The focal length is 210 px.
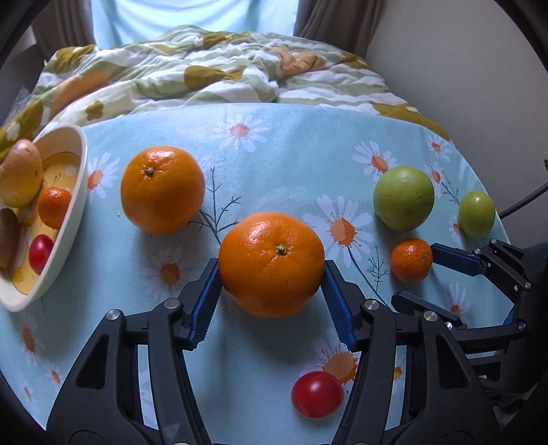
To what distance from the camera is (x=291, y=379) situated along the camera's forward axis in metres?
0.102

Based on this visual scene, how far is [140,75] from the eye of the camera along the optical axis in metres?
0.513

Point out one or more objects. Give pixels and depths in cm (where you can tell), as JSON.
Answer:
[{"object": "black cable", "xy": [524, 200]}, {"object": "daisy tablecloth", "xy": [291, 147], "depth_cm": 19.1}, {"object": "small green fruit", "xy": [476, 213]}, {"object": "pear", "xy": [19, 173]}, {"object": "rumpled quilt", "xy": [212, 71], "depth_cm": 48.6}]

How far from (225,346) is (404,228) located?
15.4 centimetres

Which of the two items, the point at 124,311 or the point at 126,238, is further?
the point at 126,238

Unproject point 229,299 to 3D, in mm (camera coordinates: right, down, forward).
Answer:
(-27, 57, 123)

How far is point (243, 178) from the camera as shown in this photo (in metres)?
0.167

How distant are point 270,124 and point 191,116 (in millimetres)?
84

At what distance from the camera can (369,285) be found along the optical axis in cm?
13.9

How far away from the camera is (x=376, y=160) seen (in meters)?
0.201

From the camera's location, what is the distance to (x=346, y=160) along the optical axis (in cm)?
19.3

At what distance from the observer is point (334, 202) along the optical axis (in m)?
0.168

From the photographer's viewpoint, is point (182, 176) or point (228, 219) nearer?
point (182, 176)

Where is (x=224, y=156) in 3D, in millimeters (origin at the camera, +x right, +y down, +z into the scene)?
(-41, -45, 175)

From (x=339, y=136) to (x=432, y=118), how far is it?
779 millimetres

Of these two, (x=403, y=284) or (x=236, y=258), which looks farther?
(x=403, y=284)

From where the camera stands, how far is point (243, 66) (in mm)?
589

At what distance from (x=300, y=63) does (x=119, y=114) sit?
2.043 ft
